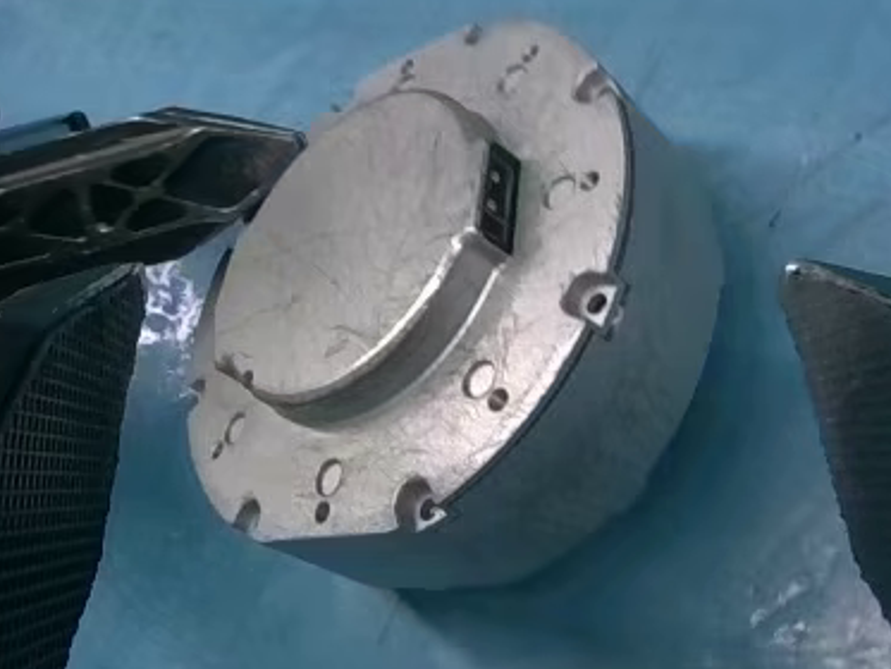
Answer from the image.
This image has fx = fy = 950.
[request] Tell me the width of the motor housing @ [634, 381] in the real world. Report lengths in mm. A rough figure will do. Leave out the unit.
[reply] 77
[request] distance camera the lid @ [392, 273]
Report lengths in mm. A rough figure will do. Leave out the unit.
[reply] 137
